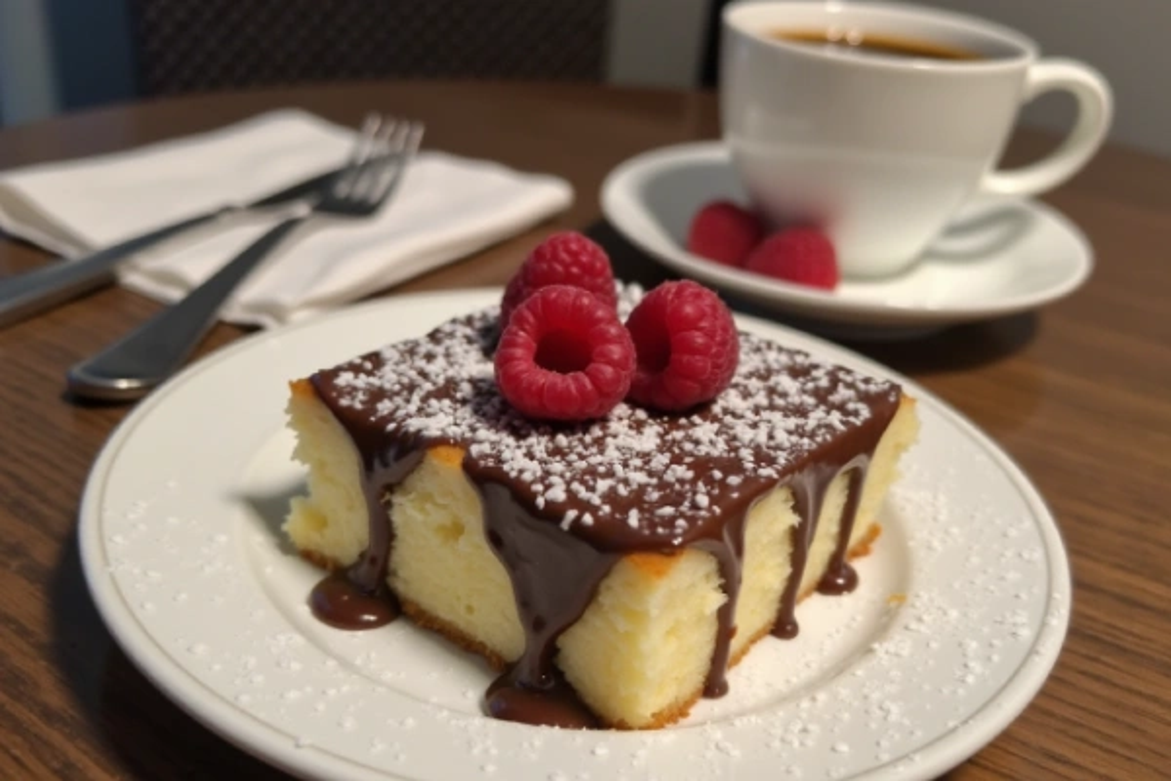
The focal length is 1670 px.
In reality, the raspberry at (565,356) is 24 mm wide.
The nearer to the camera, of the fork at (207,299) and the raspberry at (565,356), is the raspberry.
